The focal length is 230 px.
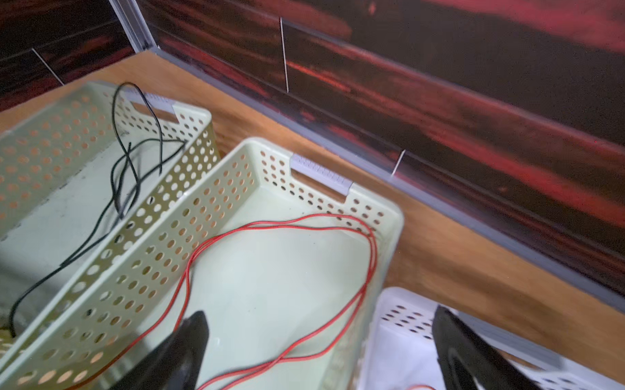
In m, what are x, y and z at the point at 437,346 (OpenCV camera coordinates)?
(0.049, 0.056, 0.090)

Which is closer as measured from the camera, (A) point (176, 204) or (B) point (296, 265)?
(A) point (176, 204)

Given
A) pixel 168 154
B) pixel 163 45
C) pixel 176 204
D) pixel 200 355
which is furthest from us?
pixel 163 45

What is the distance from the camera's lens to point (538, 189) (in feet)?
0.879

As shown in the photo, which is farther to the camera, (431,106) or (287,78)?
(287,78)

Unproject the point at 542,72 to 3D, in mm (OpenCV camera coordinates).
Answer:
(207, -104, 199)

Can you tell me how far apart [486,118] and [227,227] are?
33.7 cm

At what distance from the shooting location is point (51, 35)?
477 millimetres

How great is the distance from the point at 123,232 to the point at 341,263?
0.763 ft

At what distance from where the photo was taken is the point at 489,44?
207 millimetres

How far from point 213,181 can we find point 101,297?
133 millimetres

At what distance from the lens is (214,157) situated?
1.123 feet

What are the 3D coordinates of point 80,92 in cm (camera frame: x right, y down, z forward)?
(-33.0, -13.7, 33.1)

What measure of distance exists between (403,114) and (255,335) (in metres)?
0.310

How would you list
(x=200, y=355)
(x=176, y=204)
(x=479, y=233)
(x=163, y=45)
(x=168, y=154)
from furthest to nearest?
(x=163, y=45)
(x=168, y=154)
(x=479, y=233)
(x=176, y=204)
(x=200, y=355)

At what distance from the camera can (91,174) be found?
0.348 meters

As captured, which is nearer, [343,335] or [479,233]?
[343,335]

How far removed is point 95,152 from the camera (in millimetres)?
364

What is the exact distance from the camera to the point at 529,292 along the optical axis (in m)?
0.281

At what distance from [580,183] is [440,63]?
192 mm

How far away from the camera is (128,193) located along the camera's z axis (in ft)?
1.098

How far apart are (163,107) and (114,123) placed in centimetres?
11.1

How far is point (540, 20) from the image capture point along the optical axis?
17.9 centimetres
